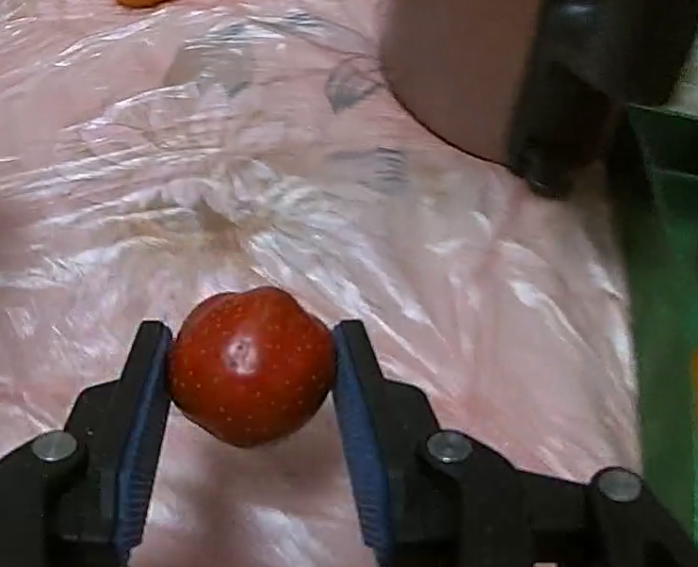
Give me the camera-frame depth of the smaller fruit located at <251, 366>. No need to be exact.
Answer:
About 10 cm.
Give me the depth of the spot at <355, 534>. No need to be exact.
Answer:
About 14 cm.
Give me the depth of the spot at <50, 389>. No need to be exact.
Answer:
About 16 cm.
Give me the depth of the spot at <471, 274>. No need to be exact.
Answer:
About 20 cm.
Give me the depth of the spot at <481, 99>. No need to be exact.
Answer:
About 22 cm.
